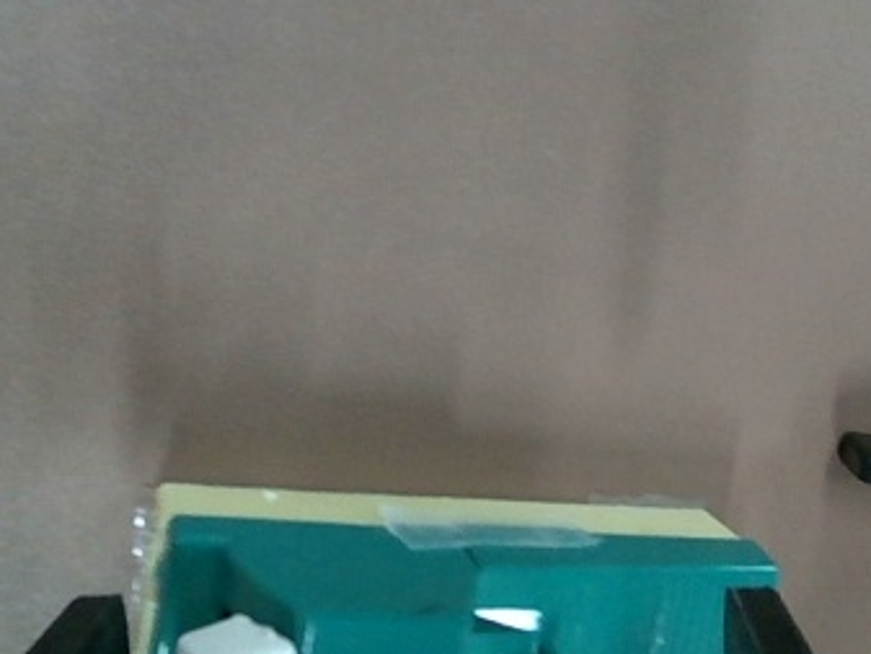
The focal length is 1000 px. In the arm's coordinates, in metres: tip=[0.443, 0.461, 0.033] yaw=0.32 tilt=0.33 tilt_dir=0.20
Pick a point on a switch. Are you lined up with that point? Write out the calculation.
Switch: at (492, 652)
Where the gripper would land: (431, 606)
Offset right in the picture ≈ 0.011 m
Offset up in the picture ≈ -0.013 m
Picture right, in the arm's axes = (cos(yaw), sin(yaw)) = (cos(0.32), sin(0.32)) = (0.949, 0.315)
Picture up, in the arm's axes = (-sin(yaw), cos(yaw)) = (-0.315, 0.949)
Move = offset right × picture right + offset up × picture up = 0.011 × (0.949, 0.315) + (-0.013) × (-0.315, 0.949) = (0.015, -0.009) m
New position = tip + move = (0.443, 0.461) + (0.015, -0.009) = (0.458, 0.452) m
Distance to move = √(0.015² + (-0.009)²) = 0.017 m
Lined up (within 0.02 m)? 0.017 < 0.02, so yes
